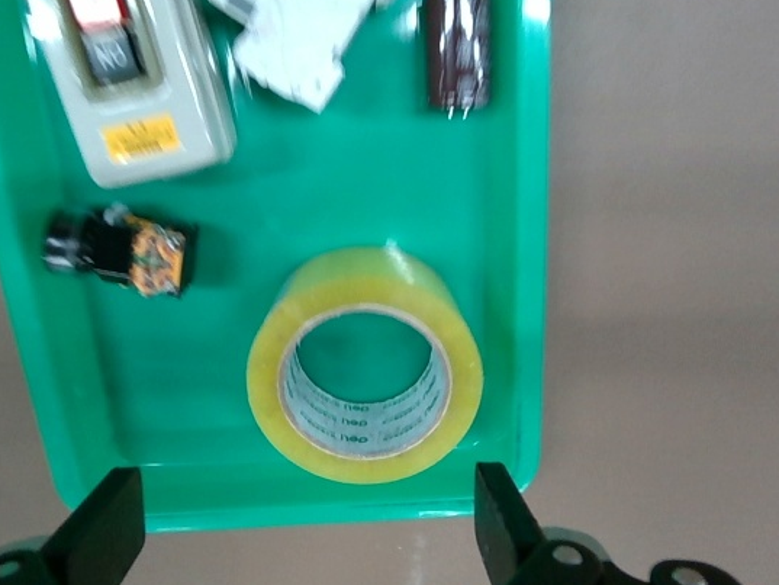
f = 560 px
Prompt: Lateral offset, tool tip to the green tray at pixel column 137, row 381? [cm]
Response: Left: 10.9 centimetres

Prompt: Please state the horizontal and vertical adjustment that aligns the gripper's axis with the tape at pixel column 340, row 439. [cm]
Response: Right: 0.7 centimetres, down: 3.8 centimetres

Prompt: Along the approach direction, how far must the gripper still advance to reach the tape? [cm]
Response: 11.8 centimetres

